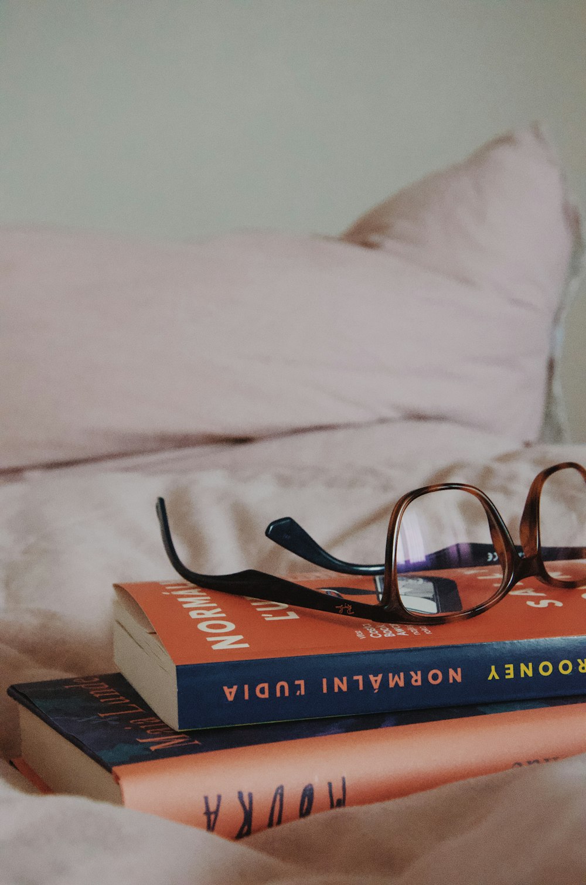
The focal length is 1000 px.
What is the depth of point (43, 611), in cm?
38.2
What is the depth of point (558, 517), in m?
0.46
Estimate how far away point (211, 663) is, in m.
0.27
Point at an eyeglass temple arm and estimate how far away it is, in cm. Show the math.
Position in the image: (256, 582)
Opposite edges: (164, 545), (371, 618)
Span in pixels = sqrt((371 - 164)^2 + (618 - 545)^2) = 219 px
Physical span: about 6.9 cm
Depth = focal length * physical span / span in pixels = 1000 * 6.9 / 219 = 31.5 cm
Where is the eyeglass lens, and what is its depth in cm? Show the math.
Position in the image: (446, 554)
Opposite edges: (445, 489), (447, 613)
Span in pixels = sqrt((447 - 445)^2 + (613 - 489)^2) = 124 px
Physical span: about 4.5 cm
Depth = focal length * physical span / span in pixels = 1000 * 4.5 / 124 = 36.3 cm
